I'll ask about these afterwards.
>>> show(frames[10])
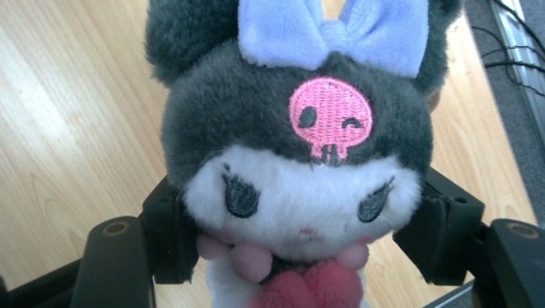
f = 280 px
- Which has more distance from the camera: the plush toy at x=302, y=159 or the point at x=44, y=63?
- the point at x=44, y=63
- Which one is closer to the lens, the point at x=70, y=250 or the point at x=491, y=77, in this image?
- the point at x=70, y=250
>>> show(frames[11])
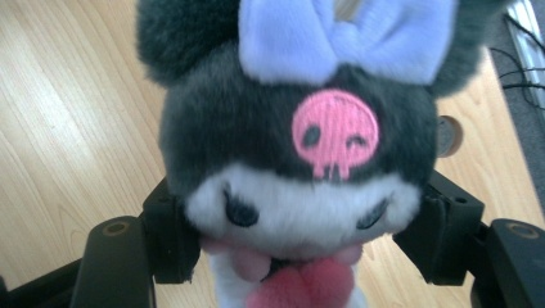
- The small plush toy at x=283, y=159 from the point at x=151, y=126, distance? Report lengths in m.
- 0.265 m
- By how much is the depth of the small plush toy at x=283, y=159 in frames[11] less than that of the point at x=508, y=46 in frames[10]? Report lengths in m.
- 0.873 m
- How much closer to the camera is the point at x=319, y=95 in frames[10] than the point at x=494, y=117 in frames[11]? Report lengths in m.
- 0.267 m
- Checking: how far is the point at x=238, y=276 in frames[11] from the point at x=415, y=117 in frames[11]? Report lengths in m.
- 0.058 m
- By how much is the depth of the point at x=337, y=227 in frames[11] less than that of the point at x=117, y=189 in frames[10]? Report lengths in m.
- 0.230 m
